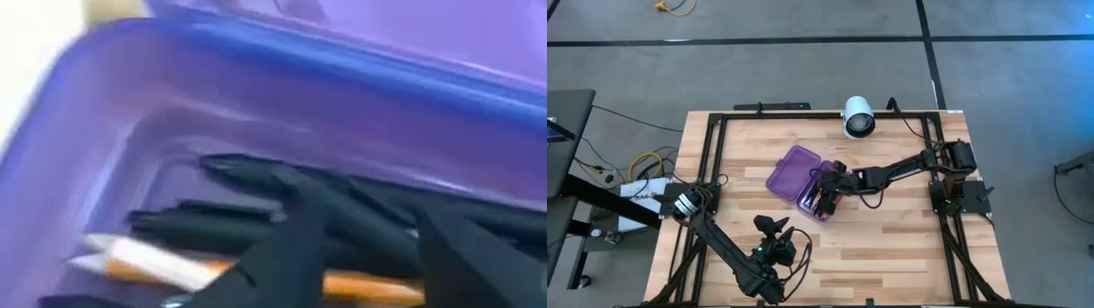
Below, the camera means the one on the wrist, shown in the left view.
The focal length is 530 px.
nearer to end effector the black pens at (249, 173) vs the supply box at (95, 128) ... black pens
